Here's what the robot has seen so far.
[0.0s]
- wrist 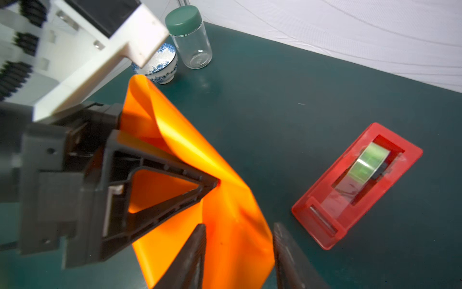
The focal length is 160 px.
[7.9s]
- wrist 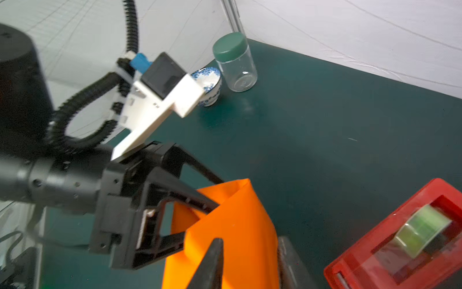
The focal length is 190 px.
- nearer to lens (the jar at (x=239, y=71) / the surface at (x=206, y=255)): the surface at (x=206, y=255)
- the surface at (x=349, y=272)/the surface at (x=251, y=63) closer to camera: the surface at (x=349, y=272)
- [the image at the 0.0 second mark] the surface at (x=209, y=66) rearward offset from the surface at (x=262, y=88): 74 millimetres
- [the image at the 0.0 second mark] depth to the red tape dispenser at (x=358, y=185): 186 millimetres
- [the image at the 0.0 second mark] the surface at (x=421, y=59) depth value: 300 millimetres
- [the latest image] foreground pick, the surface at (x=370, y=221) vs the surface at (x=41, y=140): the surface at (x=41, y=140)
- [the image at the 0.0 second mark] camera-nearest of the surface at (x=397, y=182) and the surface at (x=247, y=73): the surface at (x=397, y=182)
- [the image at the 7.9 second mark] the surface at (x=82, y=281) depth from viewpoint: 366 millimetres
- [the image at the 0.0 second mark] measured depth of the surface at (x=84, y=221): 84 millimetres
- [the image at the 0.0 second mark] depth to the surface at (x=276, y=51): 426 millimetres
